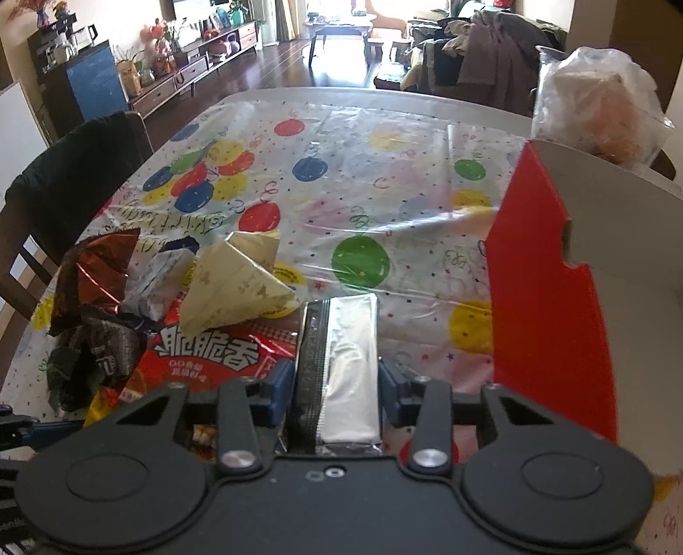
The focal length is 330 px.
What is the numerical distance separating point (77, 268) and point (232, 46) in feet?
12.705

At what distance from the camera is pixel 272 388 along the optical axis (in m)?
0.102

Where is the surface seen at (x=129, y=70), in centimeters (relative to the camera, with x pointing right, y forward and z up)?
(-152.0, 162.9, 152.4)

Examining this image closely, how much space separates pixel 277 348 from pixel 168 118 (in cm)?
277.7

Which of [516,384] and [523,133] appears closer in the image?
[516,384]

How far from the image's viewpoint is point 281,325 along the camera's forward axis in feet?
0.703

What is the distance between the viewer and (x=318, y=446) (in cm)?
10.4

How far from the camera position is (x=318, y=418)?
11.5 cm

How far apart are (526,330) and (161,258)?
0.258 m

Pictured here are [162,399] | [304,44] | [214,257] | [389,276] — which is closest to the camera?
[162,399]

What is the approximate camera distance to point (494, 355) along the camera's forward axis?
202 mm

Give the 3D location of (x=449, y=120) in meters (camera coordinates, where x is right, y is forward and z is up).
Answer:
(0.156, 0.417, 0.229)

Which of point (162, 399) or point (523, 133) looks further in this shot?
point (523, 133)

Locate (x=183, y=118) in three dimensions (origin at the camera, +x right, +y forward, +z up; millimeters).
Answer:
(-1273, 2210, 1307)

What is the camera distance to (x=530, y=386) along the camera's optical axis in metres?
0.141

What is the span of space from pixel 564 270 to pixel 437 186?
0.208m

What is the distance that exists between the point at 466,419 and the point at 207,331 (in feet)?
0.518

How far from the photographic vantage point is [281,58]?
318.8cm

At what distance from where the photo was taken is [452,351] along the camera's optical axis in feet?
0.675

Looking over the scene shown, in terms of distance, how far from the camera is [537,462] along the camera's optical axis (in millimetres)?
48

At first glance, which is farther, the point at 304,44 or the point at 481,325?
the point at 304,44

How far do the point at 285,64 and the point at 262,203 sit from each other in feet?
11.761

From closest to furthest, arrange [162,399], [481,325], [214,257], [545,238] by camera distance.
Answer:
1. [162,399]
2. [545,238]
3. [214,257]
4. [481,325]
